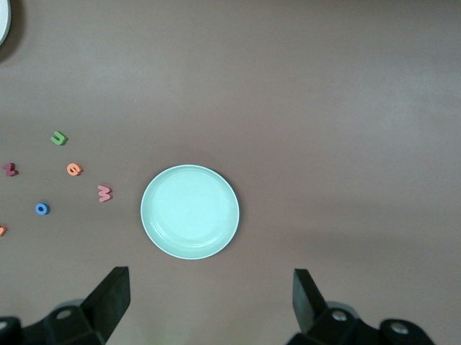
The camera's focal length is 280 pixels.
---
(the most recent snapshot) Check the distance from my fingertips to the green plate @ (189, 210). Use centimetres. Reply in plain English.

The gap from the gripper tips to the green plate @ (189, 210) is around 42.4 cm.

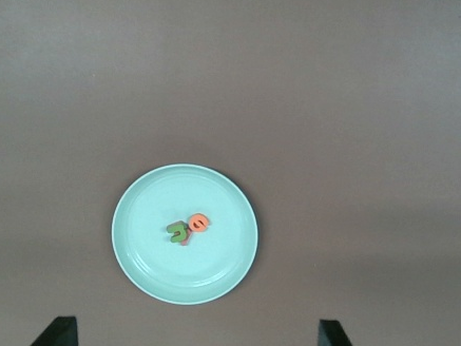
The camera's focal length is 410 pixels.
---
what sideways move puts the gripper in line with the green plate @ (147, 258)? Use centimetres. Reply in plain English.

To be in line with the green plate @ (147, 258), the fingertips should slide 10.1 cm to the left.

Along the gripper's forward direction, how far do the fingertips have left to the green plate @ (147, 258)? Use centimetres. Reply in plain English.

For the fingertips to be even with the green plate @ (147, 258), the arm must advance 41.0 cm.

